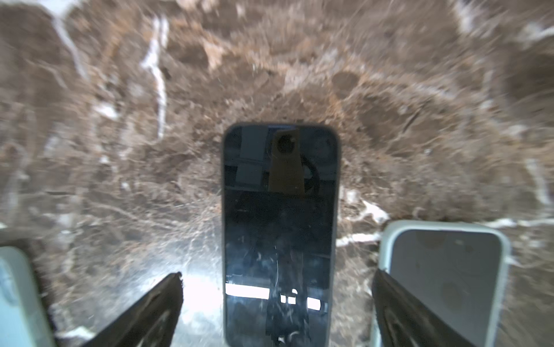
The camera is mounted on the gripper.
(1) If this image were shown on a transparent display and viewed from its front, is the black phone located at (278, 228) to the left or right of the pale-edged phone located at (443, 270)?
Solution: left
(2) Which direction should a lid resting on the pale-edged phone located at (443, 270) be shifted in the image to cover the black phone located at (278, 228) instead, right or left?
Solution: left
